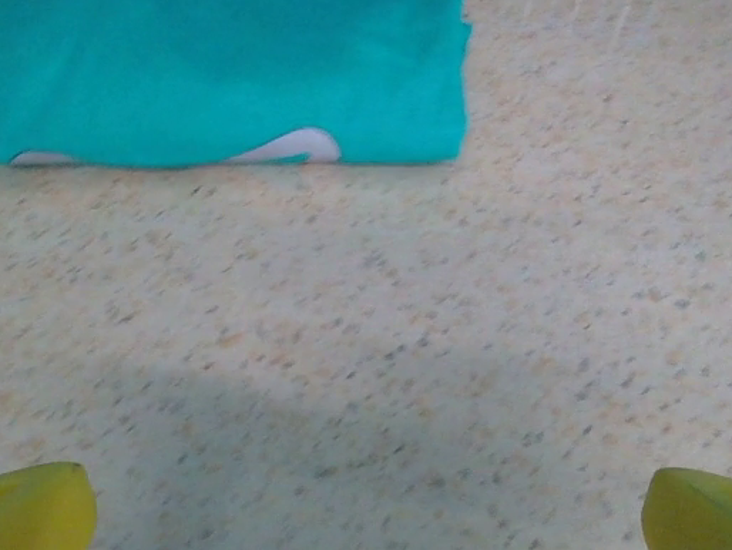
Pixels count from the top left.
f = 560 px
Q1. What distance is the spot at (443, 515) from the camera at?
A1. 15.4 cm.

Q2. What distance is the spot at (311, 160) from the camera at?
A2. 22.8 cm.

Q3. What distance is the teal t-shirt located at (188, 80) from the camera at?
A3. 21.1 cm.

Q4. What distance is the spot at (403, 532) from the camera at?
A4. 15.1 cm.

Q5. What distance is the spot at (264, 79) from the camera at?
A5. 21.2 cm.

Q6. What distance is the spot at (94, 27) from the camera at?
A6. 21.6 cm.

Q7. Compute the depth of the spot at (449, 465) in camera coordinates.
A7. 16.2 cm.

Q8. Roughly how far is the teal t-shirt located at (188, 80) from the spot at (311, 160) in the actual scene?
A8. 5.5 cm.

